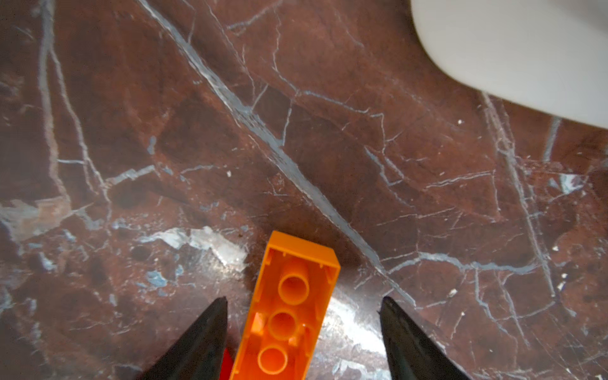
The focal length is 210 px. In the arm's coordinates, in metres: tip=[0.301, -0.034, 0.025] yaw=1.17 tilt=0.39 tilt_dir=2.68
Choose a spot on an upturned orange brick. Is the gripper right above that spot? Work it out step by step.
Upturned orange brick: at (289, 316)
Spot straight below the gripper: (301, 312)
Gap right in the image ≈ -0.006 m
Gap up in the image ≈ -0.001 m
Image right, in the arm's axes = (cos(yaw), sin(yaw)) = (cos(1.17), sin(1.17)) = (0.390, 0.921)
Image up, in the arm's axes = (-sin(yaw), cos(yaw)) = (-0.921, 0.390)
Move = gap right × image right + gap up × image up = -0.006 × (0.390, 0.921) + (-0.001) × (-0.921, 0.390) = (-0.001, -0.006) m
New position = tip + move = (0.301, -0.034) + (-0.001, -0.006) = (0.300, -0.040) m
Distance to move = √((-0.001)² + (-0.006)²) = 0.006 m
Lined up (within 0.02 m)? 0.006 < 0.02, so yes
